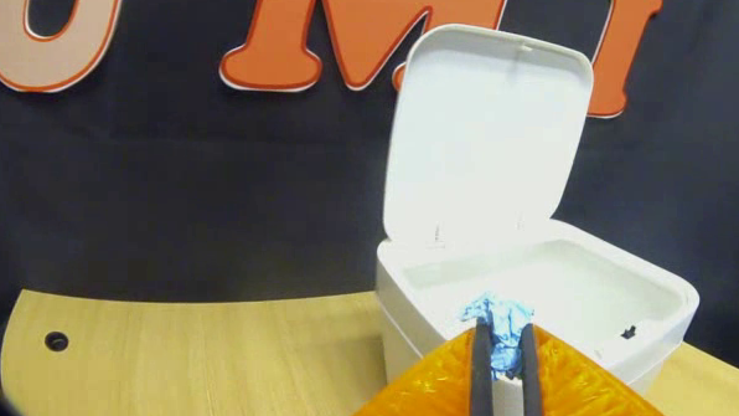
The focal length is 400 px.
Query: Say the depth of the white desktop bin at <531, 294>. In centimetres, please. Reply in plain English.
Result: The z-distance from the camera to the white desktop bin at <531, 294> is 38.2 cm.
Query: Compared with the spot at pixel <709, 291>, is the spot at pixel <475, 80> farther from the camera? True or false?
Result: False
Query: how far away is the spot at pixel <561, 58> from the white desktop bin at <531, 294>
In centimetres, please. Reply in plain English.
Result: The 3D distance between the white desktop bin at <531, 294> and the spot at pixel <561, 58> comes to 26.9 cm.
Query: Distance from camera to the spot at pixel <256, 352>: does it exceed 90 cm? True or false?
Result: False
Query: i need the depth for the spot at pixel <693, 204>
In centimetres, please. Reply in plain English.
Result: In camera coordinates, the spot at pixel <693, 204> has a depth of 65.8 cm.
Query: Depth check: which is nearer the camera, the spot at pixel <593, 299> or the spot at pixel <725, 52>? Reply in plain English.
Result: Between the spot at pixel <593, 299> and the spot at pixel <725, 52>, the one closer to the camera is the spot at pixel <593, 299>.
